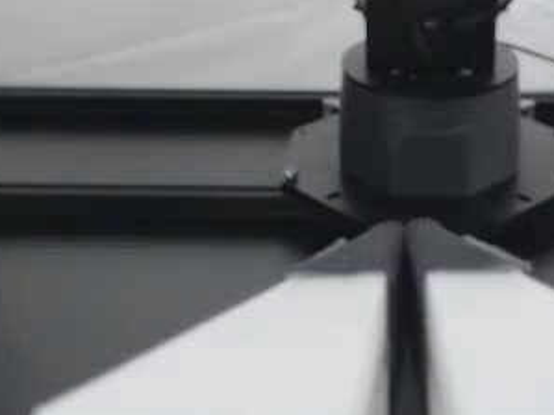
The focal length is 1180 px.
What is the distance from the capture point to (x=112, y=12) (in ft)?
3.273

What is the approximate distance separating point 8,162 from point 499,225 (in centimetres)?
37.3

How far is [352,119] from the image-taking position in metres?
0.709

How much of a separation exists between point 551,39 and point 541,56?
0.016 meters

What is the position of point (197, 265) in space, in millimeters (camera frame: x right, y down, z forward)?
(-47, 35, 712)

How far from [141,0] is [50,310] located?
38.9cm

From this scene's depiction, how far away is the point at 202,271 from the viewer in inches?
27.83

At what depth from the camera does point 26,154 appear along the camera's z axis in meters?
0.870

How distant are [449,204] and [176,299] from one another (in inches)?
6.52

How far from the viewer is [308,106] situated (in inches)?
35.17

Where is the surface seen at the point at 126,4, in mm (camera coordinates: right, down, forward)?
(-123, -168, 996)

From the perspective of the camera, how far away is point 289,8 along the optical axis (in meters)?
1.016

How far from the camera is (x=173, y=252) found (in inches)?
28.66

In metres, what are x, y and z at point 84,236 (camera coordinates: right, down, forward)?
(-0.118, 0.018, 0.755)

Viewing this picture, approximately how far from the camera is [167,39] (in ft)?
3.329

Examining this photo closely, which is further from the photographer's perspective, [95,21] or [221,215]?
[95,21]

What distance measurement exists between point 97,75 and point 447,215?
0.437m

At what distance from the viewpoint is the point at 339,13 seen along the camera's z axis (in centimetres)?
102.2

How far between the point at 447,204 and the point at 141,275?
18.3 cm
